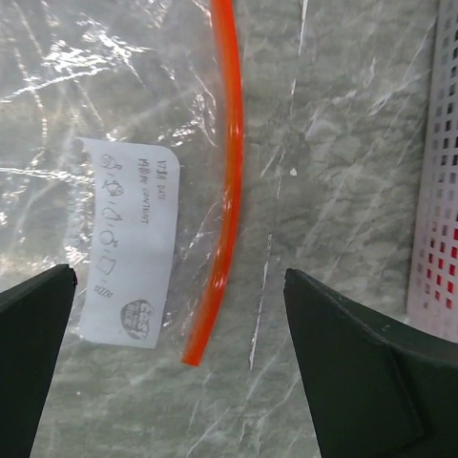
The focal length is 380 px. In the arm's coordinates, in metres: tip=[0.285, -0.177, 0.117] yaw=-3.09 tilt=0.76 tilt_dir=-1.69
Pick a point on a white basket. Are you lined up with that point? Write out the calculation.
White basket: at (454, 288)
Spot straight below the gripper: (161, 236)
Offset right in the image ≈ 0.162 m
Offset up in the image ≈ -0.021 m
Image right, in the arm's axes = (cos(yaw), sin(yaw)) = (cos(-3.09), sin(-3.09)) = (-0.999, -0.052)
Image up, in the arm's axes = (-sin(yaw), cos(yaw)) = (0.052, -0.999)
Move = offset right · image right + offset up · image up = 0.162 · (-0.999, -0.052) + (-0.021) · (0.052, -0.999) = (-0.163, 0.013) m
Target = tip + move = (0.285, -0.177) + (-0.163, 0.013) = (0.122, -0.164) m
Length of the move = √((-0.163)² + 0.013²) = 0.164 m
Lined up (within 0.02 m)? 0.164 ≥ 0.02, so no
